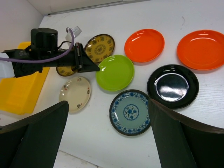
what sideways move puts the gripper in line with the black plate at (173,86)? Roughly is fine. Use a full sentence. The off-center distance of the black plate at (173,86) from the gripper centerline is 8 in to the right.
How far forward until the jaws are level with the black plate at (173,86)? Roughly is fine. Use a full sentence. The approach depth from the fingertips to the black plate at (173,86) is about 8 in.
